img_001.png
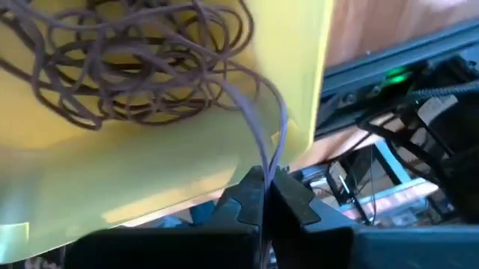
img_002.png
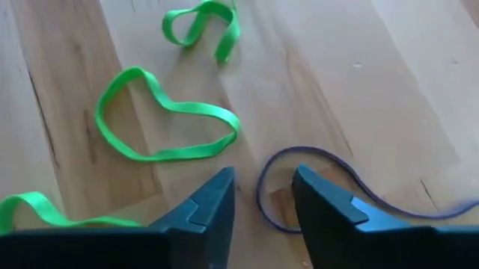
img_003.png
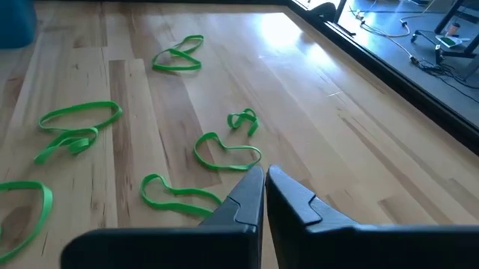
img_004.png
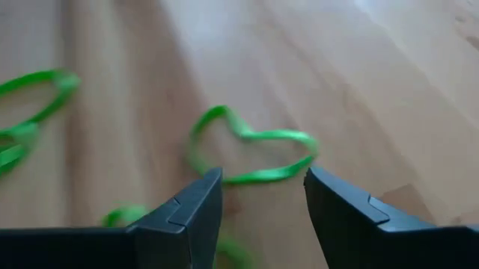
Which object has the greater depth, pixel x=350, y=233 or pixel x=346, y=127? Pixel x=346, y=127.
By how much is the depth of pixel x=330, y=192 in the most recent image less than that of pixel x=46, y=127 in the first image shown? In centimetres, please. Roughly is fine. 7 centimeters.
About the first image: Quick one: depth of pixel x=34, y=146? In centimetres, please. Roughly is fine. About 15 centimeters.
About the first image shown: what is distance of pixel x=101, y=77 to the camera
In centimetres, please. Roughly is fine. About 12 centimeters.
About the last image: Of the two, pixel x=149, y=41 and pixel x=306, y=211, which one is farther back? Pixel x=149, y=41.
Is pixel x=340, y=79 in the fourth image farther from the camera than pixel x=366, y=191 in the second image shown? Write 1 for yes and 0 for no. 1
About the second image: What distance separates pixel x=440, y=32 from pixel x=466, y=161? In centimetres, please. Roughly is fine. About 7 centimeters.
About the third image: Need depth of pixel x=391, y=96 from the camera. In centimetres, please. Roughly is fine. About 37 centimeters.
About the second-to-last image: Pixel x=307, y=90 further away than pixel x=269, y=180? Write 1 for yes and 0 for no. 1
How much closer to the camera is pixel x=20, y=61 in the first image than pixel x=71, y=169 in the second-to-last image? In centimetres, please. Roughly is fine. 10 centimeters.
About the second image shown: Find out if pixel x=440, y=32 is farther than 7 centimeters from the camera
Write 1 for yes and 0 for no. 1
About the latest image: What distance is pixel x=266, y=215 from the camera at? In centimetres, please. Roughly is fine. About 12 centimeters.
